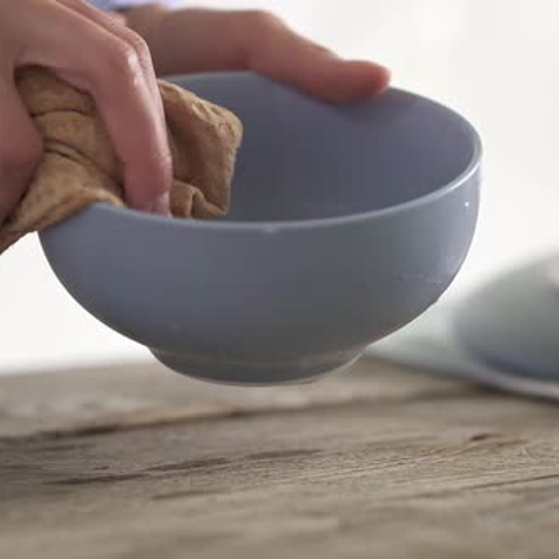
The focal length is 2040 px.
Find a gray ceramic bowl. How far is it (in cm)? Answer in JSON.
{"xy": [288, 238], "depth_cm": 63.1}
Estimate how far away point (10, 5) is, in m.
0.679
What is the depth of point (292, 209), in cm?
77.2
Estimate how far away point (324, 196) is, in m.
0.768
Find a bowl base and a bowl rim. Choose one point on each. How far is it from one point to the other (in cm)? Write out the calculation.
Bowl base: at (258, 367), depth: about 68.8 cm
Bowl rim: at (312, 223), depth: about 63.4 cm
Difference across the image: about 5.0 cm
Depth difference = 68.8 - 63.4 = 5.4 cm
Straight-line distance = sqrt(difference across the image^2 + depth difference^2) = sqrt(5.0^2 + 5.4^2) = 7.4 cm
